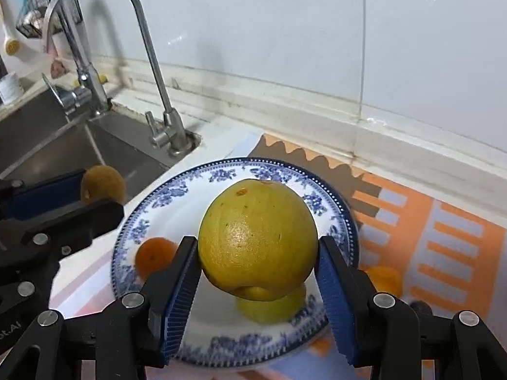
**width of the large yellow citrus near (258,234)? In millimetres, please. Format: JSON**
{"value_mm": 45}

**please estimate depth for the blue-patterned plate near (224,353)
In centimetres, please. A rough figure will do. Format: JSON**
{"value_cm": 18}

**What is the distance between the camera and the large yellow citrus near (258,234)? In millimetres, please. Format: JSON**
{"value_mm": 101}

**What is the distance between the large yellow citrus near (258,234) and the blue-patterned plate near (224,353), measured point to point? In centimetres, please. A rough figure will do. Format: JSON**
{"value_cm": 13}

